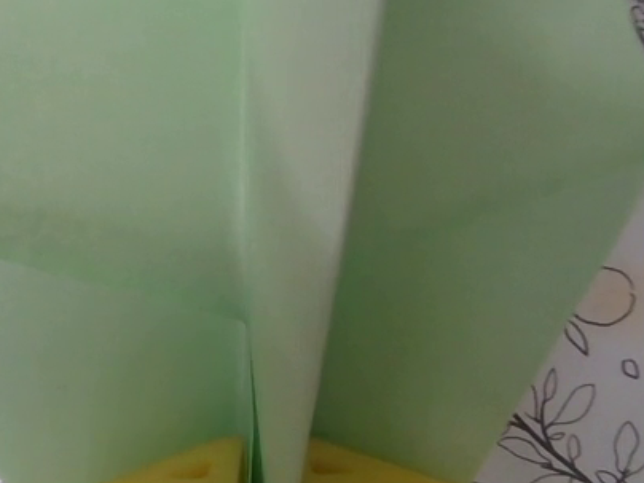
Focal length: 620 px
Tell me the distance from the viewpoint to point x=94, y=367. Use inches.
3
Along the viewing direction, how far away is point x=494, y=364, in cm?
9
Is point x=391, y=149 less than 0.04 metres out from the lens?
No
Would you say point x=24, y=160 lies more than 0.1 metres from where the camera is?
No
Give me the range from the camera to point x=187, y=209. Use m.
0.08
